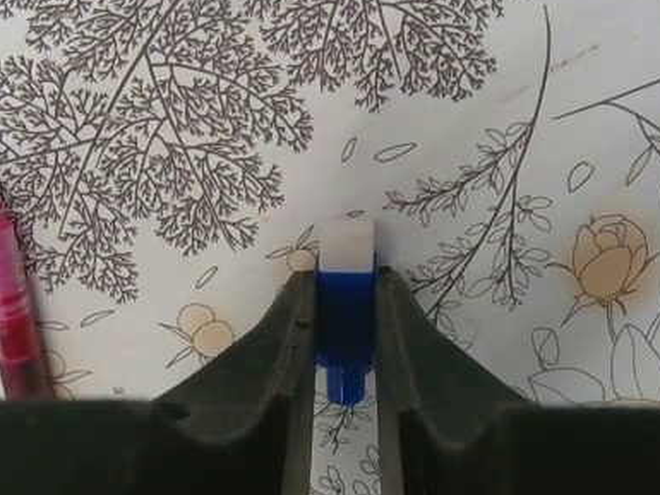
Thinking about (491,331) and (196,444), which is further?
(491,331)

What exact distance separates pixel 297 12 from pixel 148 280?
0.232 feet

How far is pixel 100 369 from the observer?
17.1 cm

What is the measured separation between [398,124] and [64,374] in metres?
0.105

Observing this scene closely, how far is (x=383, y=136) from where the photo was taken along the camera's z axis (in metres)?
0.141

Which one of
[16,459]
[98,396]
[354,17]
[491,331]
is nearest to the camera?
[16,459]

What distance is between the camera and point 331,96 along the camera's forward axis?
139 millimetres

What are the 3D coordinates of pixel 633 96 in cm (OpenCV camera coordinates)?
(6.1, -3.0, 13.1)

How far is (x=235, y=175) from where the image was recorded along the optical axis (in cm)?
14.8

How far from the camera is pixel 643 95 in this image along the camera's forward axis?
0.428ft

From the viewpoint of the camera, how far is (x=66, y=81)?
5.72 inches

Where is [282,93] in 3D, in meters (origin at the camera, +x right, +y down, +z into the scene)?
(-0.010, -0.032, 0.140)

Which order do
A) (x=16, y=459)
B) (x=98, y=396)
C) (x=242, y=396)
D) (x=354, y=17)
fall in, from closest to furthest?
(x=16, y=459) < (x=242, y=396) < (x=354, y=17) < (x=98, y=396)

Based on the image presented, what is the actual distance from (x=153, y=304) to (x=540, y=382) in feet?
0.304

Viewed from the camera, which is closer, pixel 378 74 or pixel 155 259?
pixel 378 74

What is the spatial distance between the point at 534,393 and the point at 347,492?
5.4 centimetres

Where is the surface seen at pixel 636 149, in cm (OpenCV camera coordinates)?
(6.3, -2.0, 13.5)

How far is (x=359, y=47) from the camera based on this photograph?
135 millimetres

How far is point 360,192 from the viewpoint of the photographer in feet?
0.478

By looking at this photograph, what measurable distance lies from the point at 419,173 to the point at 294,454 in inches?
2.92

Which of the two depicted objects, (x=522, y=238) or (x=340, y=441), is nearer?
(x=522, y=238)

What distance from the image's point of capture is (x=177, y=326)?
16.3 centimetres

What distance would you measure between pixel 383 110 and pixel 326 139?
0.045ft
